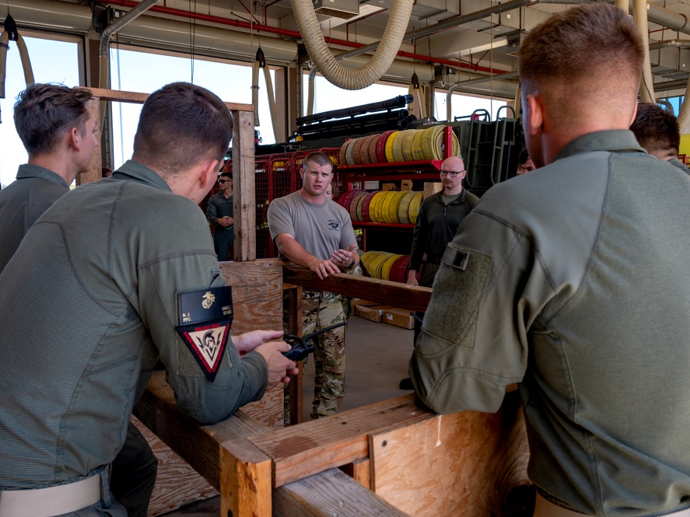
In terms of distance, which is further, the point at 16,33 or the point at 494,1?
the point at 494,1

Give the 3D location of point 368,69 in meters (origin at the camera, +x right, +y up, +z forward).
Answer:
(0.12, 0.95, 2.77)

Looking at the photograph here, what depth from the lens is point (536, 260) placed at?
3.01 ft

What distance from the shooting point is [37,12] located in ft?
26.4

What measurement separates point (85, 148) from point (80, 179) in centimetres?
65

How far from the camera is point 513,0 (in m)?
8.18

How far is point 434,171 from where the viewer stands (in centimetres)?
744

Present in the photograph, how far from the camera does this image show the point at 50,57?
9.34m

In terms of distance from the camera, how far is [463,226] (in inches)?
41.2

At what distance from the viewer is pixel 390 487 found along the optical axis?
112 centimetres

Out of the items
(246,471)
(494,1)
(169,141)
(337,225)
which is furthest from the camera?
(494,1)

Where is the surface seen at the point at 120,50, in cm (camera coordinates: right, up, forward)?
(-399, 370, 986)

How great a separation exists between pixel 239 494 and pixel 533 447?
1.92 ft

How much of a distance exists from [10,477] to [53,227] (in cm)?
55

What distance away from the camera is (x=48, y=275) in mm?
1205

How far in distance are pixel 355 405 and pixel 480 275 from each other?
403cm

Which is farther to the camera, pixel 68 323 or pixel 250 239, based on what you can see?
pixel 250 239

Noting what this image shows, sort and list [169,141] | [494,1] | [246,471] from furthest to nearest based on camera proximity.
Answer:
[494,1]
[169,141]
[246,471]

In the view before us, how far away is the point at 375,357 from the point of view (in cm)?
624

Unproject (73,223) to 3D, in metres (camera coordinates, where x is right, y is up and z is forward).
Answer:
(-0.60, 0.08, 1.23)

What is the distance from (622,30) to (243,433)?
1093 mm

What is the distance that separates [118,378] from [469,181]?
6584mm

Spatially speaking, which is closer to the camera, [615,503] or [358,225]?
[615,503]
